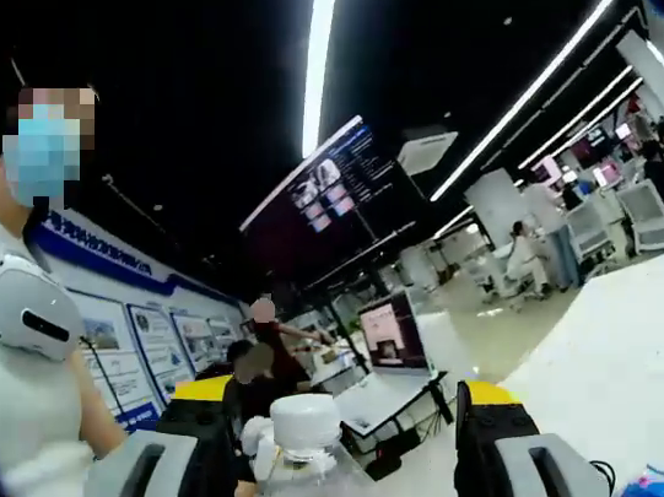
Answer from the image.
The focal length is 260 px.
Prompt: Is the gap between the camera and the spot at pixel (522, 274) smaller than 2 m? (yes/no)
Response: No.

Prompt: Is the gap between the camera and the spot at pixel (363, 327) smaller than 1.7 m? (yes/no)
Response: Yes.

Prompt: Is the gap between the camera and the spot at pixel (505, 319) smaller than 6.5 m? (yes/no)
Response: Yes.

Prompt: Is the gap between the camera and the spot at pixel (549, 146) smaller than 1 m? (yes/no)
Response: No.

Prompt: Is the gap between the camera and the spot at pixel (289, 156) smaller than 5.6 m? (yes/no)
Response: Yes.

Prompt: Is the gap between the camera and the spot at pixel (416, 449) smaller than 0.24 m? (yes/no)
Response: No.

